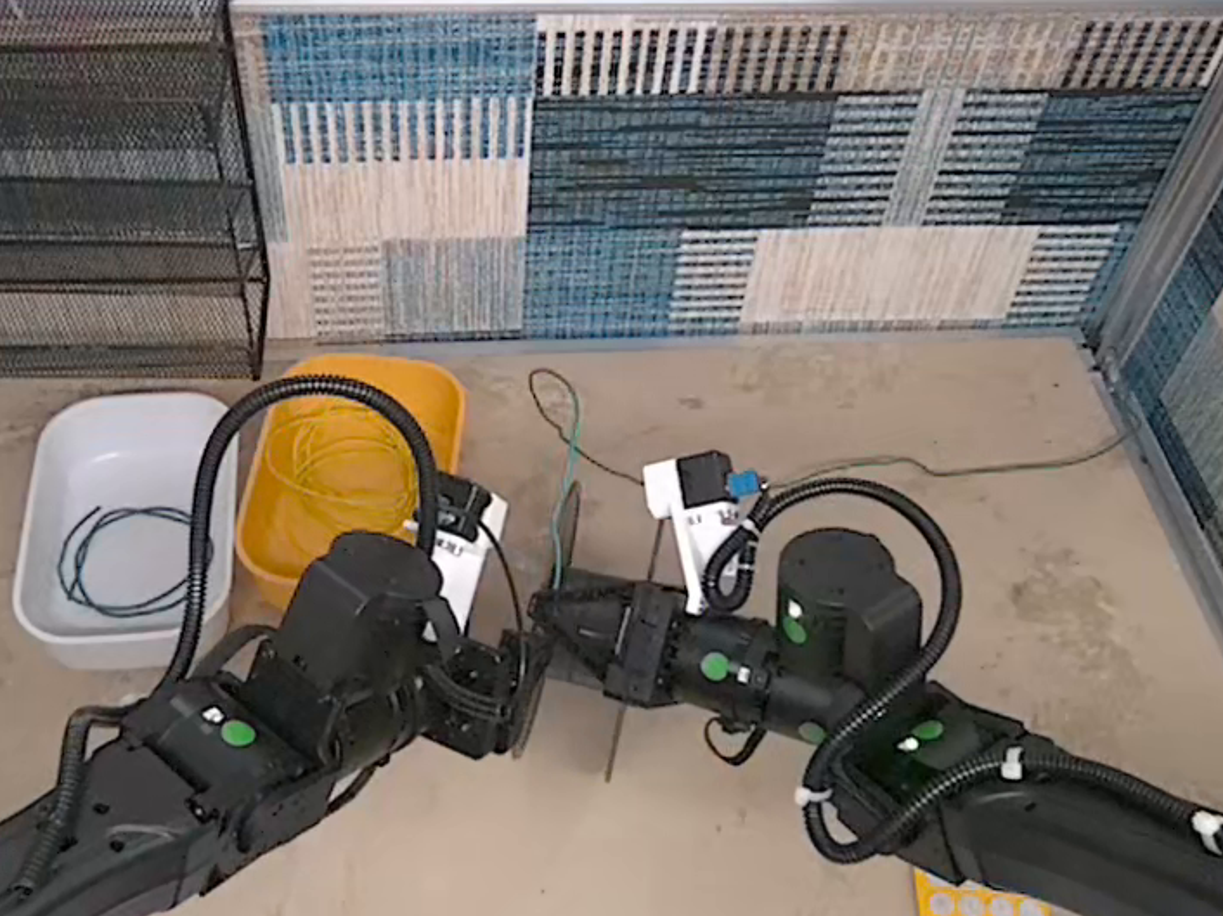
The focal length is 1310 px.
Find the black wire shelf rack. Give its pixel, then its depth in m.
(0, 179), 1.123 m
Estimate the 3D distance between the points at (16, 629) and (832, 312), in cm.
80.2
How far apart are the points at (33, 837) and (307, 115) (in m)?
0.73
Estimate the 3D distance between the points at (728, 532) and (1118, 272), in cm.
71.6
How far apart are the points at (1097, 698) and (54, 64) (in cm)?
95.0
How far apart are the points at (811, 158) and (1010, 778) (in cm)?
68.7
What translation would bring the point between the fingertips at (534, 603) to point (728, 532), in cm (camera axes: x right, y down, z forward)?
10.6, -4.6, -5.7
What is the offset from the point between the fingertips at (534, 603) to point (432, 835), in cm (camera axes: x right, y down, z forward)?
-6.3, 17.9, 13.4
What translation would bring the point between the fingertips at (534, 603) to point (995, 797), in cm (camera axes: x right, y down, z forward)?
19.4, 6.8, -20.7
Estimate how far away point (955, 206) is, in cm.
118.4
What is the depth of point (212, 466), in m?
0.65
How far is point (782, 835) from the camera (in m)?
0.93
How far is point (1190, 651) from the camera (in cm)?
103.6
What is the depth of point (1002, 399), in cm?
121.7
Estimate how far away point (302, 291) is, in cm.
122.8
